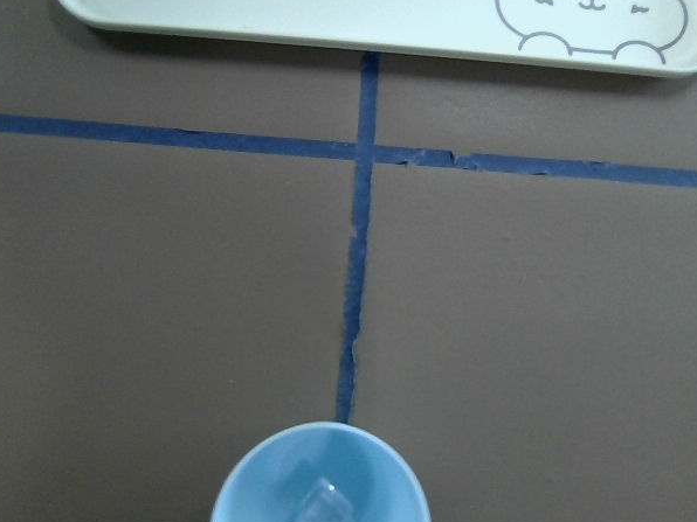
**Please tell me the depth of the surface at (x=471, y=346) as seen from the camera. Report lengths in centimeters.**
28.3 centimetres or so.

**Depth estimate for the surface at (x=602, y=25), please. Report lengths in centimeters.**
Roughly 31.4 centimetres from the viewpoint.

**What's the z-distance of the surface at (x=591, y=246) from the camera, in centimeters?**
29.4 centimetres or so.

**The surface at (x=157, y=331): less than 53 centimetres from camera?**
Yes

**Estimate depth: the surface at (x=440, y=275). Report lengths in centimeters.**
Close to 28.8 centimetres.

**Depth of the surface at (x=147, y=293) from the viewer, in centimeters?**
27.9 centimetres, roughly.

